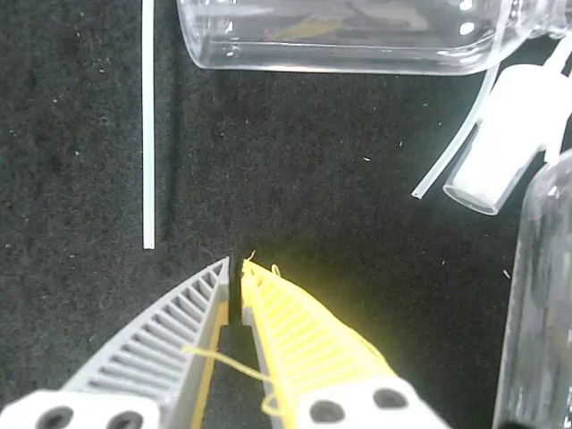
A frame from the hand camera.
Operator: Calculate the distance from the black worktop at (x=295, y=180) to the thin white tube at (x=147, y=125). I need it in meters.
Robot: 0.056 meters
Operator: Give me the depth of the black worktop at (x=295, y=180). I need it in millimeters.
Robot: 141 millimeters
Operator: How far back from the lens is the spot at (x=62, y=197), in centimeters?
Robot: 14.7 centimeters
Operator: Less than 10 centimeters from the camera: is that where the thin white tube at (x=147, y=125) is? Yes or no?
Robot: No
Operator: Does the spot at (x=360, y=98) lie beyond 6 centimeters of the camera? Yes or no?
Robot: Yes
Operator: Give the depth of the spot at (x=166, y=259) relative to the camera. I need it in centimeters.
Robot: 14.4 centimeters
